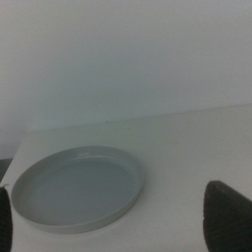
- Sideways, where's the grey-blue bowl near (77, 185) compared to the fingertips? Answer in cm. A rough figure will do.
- 3 centimetres left
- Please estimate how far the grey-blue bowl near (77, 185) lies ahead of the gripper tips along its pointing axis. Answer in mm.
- 320 millimetres
